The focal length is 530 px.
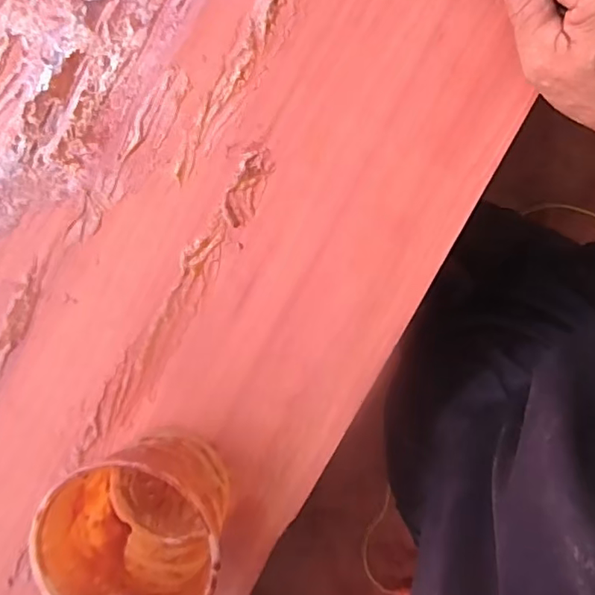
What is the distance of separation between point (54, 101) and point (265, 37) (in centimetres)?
16.1

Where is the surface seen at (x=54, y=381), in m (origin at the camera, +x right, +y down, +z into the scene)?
(-0.178, 0.059, 0.423)

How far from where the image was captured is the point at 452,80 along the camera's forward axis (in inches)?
13.13

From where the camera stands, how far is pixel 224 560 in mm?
428

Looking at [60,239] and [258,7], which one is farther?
[60,239]

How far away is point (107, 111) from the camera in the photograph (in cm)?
37.7

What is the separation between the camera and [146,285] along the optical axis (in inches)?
15.58

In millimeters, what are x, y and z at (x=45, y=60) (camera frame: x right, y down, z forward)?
(-181, -172, 378)

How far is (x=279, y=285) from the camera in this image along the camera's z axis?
382 mm

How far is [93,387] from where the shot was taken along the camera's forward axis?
41.9cm

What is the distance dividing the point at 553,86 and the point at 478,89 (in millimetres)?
61

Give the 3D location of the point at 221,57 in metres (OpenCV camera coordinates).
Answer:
(-0.053, -0.168, 0.355)

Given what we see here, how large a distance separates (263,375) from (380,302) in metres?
0.100

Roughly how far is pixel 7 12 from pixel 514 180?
1.180 m

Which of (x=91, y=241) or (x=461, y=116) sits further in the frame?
(x=91, y=241)

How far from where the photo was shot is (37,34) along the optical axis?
37.4 centimetres

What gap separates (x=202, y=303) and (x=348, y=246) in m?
0.114

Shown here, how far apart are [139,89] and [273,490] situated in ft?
1.006

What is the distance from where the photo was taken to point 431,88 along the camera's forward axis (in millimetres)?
337

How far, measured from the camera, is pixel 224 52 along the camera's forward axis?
35.4 centimetres

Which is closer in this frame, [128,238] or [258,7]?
[258,7]
